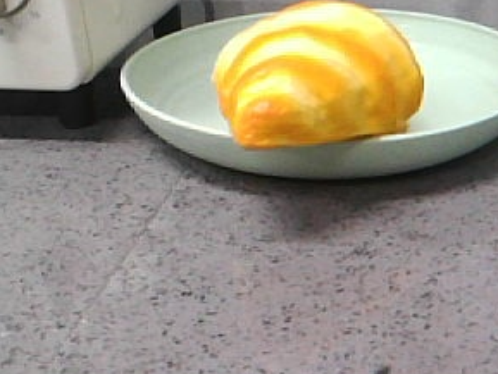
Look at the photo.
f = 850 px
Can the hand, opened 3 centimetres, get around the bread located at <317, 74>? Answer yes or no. no
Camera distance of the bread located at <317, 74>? 29.7 centimetres
